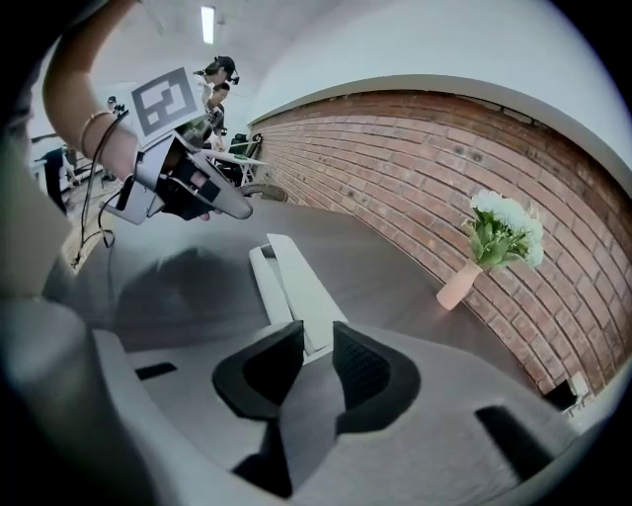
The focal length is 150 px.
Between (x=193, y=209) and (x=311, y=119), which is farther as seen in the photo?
(x=311, y=119)

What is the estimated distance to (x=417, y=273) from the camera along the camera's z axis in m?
0.41

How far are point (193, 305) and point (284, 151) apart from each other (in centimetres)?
168.6

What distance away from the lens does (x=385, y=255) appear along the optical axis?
435 mm

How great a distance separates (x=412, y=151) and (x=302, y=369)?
0.75 meters

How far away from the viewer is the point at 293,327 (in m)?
0.09

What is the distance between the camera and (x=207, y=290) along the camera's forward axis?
144mm

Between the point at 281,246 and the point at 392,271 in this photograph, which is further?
the point at 392,271

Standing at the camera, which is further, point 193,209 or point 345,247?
point 345,247

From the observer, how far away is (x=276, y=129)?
5.300 ft

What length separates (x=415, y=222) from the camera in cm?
51.3

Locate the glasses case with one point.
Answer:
(296,282)

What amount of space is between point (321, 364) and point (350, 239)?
0.35 metres

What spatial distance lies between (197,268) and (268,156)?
2.15 meters

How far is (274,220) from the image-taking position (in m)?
0.35

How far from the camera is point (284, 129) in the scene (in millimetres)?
1419

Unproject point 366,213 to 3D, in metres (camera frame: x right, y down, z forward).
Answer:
(0.235, -0.165, 0.686)

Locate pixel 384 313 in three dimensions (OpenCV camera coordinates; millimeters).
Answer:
(107, 105, 217)
